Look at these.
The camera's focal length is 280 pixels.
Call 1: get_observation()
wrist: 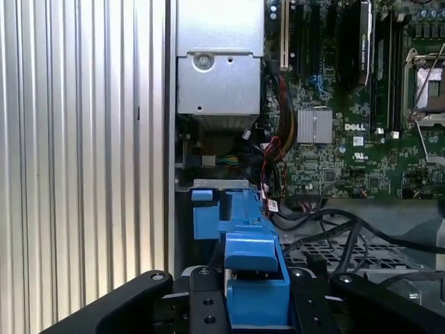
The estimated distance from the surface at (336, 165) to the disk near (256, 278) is twenty-nine centimetres.
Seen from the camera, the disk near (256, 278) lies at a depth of eleven centimetres.
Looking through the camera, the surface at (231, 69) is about twenty-one centimetres away.
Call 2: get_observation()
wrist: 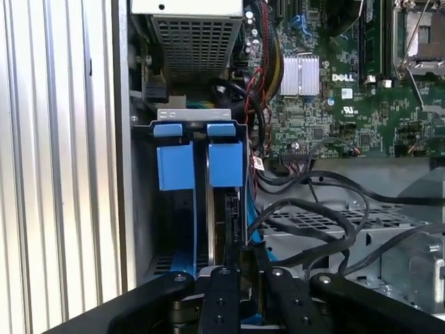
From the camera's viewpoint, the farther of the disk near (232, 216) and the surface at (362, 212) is the surface at (362, 212).
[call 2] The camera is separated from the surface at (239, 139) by seventeen centimetres.
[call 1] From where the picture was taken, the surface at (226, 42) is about twenty-one centimetres away.
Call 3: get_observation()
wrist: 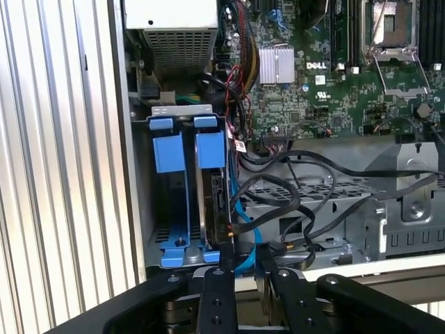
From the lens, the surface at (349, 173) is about thirty-six centimetres away.
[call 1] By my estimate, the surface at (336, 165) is thirty-six centimetres from the camera.
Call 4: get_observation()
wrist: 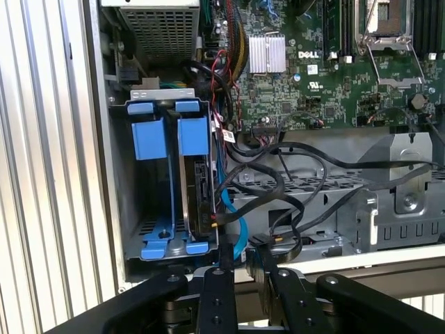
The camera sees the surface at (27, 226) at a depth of thirty-two centimetres.
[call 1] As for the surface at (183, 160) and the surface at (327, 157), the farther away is the surface at (327, 157).
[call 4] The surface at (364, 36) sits thirty-five centimetres from the camera.
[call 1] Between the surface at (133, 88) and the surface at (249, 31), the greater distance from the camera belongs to the surface at (133, 88).
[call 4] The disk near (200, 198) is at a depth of twenty-one centimetres.
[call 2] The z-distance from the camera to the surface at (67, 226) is thirty centimetres.
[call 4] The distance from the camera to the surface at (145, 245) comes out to twenty-two centimetres.
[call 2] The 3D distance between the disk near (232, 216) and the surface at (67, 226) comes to twenty-two centimetres.
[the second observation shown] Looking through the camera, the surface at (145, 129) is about seventeen centimetres away.
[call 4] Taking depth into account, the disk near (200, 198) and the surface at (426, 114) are thirty-five centimetres apart.
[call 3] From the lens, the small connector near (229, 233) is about twenty-one centimetres away.
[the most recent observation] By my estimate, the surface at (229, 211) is twenty-five centimetres from the camera.
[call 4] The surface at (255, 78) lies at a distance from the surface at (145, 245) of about twenty-three centimetres.
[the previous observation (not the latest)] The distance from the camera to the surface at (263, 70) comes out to thirty-four centimetres.
